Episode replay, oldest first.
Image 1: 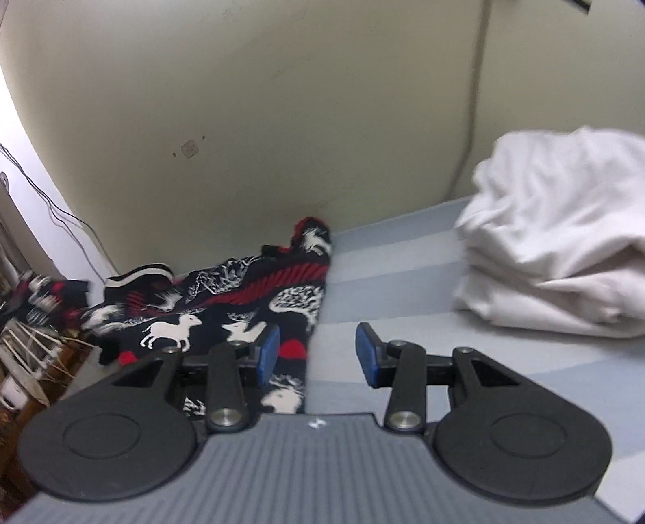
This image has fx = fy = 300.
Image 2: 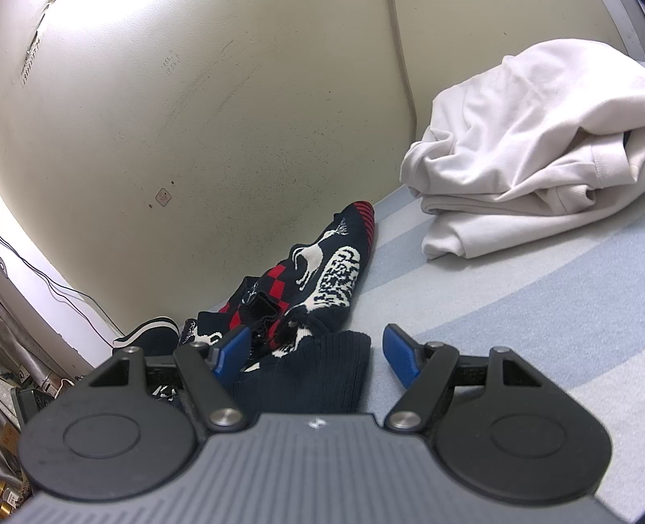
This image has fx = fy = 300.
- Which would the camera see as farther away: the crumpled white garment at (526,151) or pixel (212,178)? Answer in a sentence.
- Of the crumpled white garment at (526,151) and pixel (212,178), the more distant from the viewpoint is pixel (212,178).
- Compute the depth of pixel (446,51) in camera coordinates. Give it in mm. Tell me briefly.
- The distance from the camera to pixel (446,51) is 251 mm.
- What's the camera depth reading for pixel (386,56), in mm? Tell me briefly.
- Pixel (386,56) is at a depth of 267 mm.
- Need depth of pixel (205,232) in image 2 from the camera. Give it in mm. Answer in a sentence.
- Pixel (205,232) in image 2 appears at a camera distance of 412 mm.
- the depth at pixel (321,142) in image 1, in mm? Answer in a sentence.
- Relative to the camera, pixel (321,142) in image 1 sits at a depth of 452 mm.
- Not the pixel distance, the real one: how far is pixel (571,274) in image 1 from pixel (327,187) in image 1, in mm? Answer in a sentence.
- The estimated distance from pixel (327,187) in image 1 to pixel (571,274) in image 1 is 412 mm.
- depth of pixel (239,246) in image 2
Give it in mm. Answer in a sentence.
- By my estimate, pixel (239,246) in image 2 is 416 mm from the camera.
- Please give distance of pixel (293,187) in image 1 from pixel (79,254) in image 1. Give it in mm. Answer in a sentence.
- distance from pixel (293,187) in image 1 to pixel (79,254) in image 1 is roughly 713 mm
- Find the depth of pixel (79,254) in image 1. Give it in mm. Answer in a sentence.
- The camera sees pixel (79,254) in image 1 at a depth of 686 mm.
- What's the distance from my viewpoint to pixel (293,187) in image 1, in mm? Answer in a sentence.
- Seen from the camera, pixel (293,187) in image 1 lies at a depth of 502 mm.
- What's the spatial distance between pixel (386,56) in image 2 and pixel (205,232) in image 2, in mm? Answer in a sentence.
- From pixel (386,56) in image 2 to pixel (205,232) in image 2 it is 333 mm.
